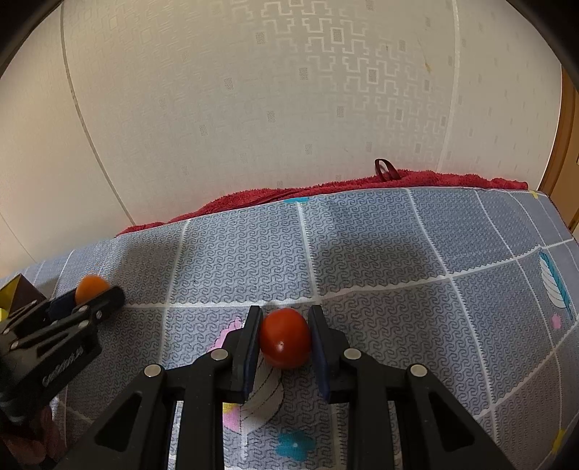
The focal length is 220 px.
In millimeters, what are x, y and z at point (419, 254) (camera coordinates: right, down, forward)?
(104, 2, 149)

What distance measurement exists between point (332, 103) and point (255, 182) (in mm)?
111

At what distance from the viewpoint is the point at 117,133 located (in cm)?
15.4

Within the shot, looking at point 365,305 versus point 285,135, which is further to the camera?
point 285,135

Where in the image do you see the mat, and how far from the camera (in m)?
(380,253), 0.153 m

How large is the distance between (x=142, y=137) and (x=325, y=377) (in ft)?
0.79

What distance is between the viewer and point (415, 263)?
14.5 centimetres

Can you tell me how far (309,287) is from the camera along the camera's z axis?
5.62 inches

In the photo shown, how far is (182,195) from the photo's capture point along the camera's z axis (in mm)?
224

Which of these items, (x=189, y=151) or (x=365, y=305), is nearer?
(x=365, y=305)

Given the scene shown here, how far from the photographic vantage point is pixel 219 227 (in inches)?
7.45

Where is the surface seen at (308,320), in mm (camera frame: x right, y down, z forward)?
(13, 36, 113)

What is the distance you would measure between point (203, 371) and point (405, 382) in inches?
2.83

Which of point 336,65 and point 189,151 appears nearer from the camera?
point 336,65

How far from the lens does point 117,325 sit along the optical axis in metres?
0.13

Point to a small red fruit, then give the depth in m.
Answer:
(285,338), 0.096 m

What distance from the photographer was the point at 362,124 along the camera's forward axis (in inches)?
7.08

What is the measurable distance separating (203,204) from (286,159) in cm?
10.5

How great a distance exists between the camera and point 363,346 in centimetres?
11.3
